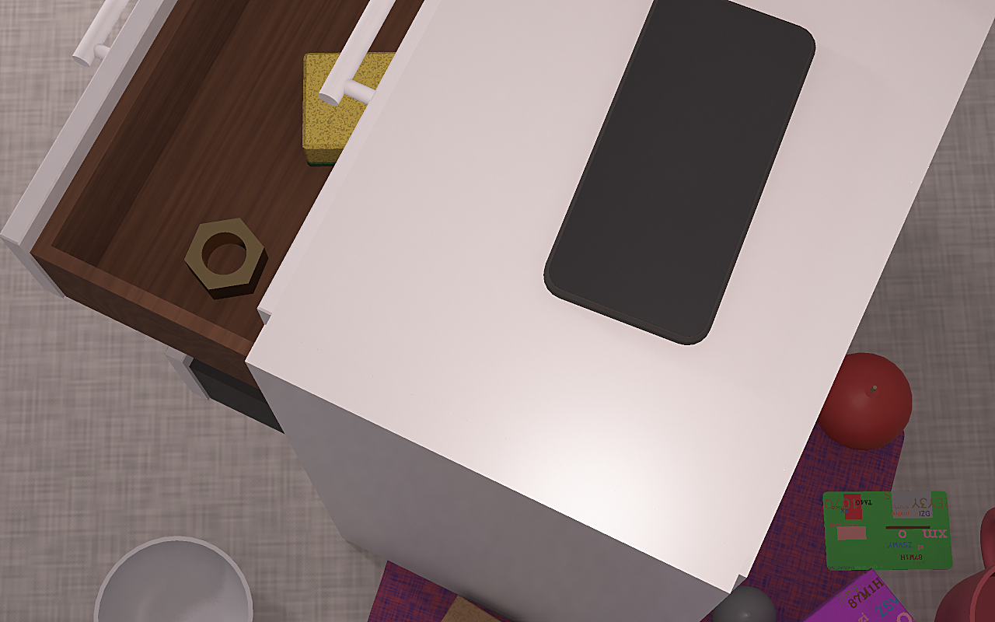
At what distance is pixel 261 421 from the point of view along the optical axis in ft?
3.514

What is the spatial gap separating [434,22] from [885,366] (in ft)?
1.715

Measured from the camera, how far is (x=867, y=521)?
47.15 inches

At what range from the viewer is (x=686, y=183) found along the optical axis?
73.9cm

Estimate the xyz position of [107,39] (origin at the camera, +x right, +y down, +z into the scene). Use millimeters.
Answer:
(-290, -202, 1298)

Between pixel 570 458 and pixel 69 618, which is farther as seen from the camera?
pixel 69 618

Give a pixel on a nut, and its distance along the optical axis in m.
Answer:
(218, 238), 0.971 m

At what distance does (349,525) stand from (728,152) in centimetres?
45.6

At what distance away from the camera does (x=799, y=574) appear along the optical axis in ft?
3.899

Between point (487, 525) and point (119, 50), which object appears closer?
point (487, 525)

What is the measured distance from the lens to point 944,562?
3.904ft

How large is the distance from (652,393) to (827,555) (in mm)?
513

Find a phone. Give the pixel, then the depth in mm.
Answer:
(680,166), 741 mm

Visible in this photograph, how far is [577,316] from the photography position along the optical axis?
73.1 centimetres

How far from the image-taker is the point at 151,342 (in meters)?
1.234

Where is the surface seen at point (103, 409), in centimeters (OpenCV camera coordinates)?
(-27.6, 6.9, 122.0)

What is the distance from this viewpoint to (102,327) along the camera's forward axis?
1.237 m

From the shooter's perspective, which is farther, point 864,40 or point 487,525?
point 487,525

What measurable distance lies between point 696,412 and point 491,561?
0.260 metres
